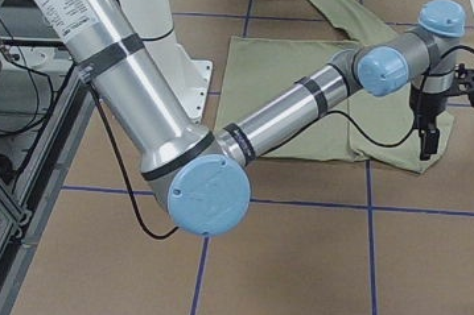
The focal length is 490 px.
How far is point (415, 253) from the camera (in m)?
1.158
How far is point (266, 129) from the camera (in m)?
0.845
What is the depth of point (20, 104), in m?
2.500
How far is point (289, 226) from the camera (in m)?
1.206
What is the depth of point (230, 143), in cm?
82.7
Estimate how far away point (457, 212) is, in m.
1.232
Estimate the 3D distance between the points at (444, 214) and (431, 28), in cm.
55.0
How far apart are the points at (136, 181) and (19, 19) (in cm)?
260.4
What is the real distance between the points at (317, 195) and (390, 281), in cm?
29.2
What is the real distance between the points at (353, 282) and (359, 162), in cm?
36.1
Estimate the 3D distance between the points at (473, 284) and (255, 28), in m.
1.108
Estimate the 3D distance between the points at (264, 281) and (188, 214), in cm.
49.7
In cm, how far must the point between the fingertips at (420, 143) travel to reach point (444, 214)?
24.8
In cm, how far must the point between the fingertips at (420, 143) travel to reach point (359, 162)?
27.0
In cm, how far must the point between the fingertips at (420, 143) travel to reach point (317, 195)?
30.6
